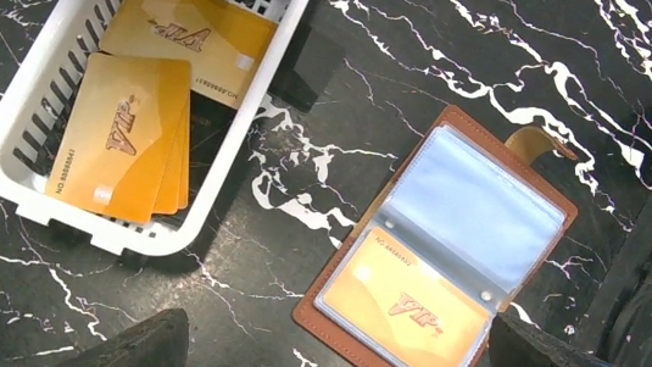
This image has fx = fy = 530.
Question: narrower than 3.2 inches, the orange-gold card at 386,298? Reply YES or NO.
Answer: YES

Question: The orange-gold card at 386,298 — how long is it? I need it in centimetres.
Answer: Looks like 9.0 centimetres.

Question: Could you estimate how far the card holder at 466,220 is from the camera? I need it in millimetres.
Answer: Maybe 307 millimetres.

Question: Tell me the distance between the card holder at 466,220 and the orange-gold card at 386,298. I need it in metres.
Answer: It comes to 0.065 metres.

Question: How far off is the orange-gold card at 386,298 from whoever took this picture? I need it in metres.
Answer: The orange-gold card at 386,298 sits about 0.298 metres away.

